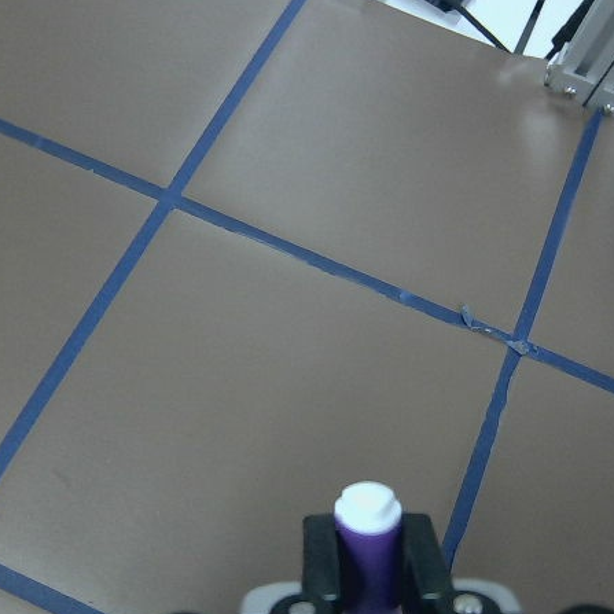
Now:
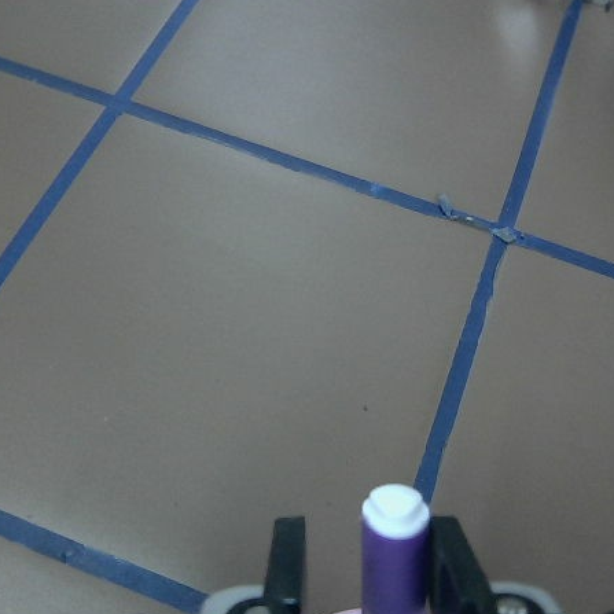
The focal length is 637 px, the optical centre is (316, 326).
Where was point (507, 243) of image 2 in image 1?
[521, 355]
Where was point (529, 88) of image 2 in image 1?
[548, 200]
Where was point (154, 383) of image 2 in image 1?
[201, 480]
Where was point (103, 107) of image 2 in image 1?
[156, 201]
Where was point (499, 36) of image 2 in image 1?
[523, 144]
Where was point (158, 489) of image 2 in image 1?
[204, 581]
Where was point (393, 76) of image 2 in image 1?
[424, 181]
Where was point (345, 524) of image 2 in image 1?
out of view
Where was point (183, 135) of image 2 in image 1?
[229, 233]
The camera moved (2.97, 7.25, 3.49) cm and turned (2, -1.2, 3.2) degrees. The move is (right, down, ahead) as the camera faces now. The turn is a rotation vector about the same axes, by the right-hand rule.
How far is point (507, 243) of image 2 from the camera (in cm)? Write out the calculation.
Same point in image 1: (521, 355)
Lens distortion: small
Without the rotation = (521, 355) rotated by (-2, 1.2, -3.2) degrees = (538, 366)
Shift in y = 366 − 243 = 123 px
Pixels from centre = 366 − 326 = 40 px
Depth = (focal length × move down − pixels from centre × move ahead) ÷ shift = (637 × 7.25 − 40 × 3.49) ÷ 123 = (4618.25 − 139.6) ÷ 123 = 4478.65 ÷ 123 = 36.4 cm
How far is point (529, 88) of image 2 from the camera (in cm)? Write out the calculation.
Same point in image 1: (548, 200)
Lens distortion: small
Without the rotation = (548, 200) rotated by (-2, 1.2, -3.2) degrees = (555, 209)
Shift in y = 209 − 88 = 121 px
Pixels from centre = 209 − 326 = -117 px
Depth = (focal length × move down − pixels from centre × move ahead) ÷ shift = (637 × 7.25 − (-117) × 3.49) ÷ 121 = (4618.25 − (-408.33)) ÷ 121 = 5026.58 ÷ 121 = 41.5 cm
